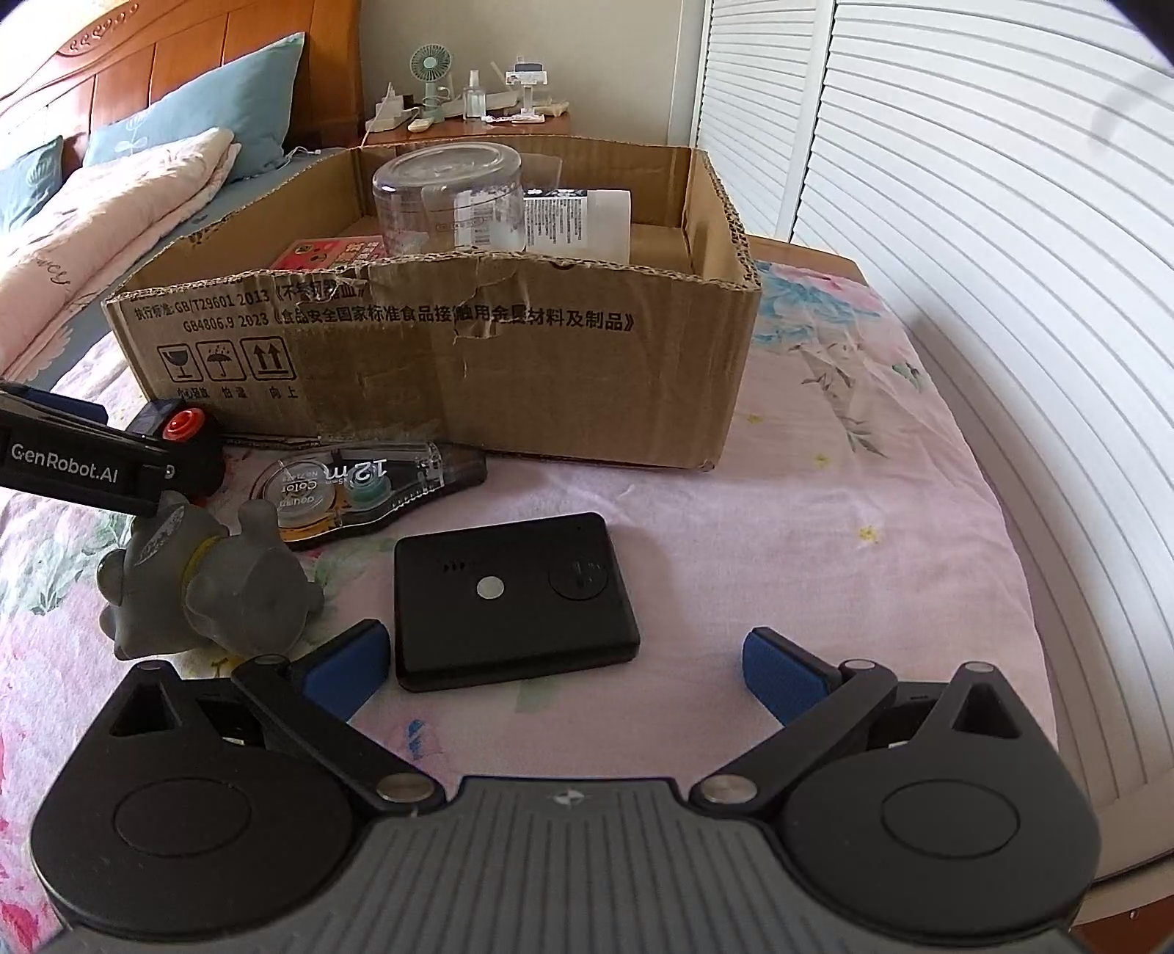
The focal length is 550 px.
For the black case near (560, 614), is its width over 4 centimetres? Yes
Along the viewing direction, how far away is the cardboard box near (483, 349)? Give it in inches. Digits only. 6.3
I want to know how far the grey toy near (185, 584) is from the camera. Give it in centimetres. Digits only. 12.0
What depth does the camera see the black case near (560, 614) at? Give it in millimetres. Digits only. 149
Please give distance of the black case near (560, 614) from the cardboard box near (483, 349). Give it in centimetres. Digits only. 8.1
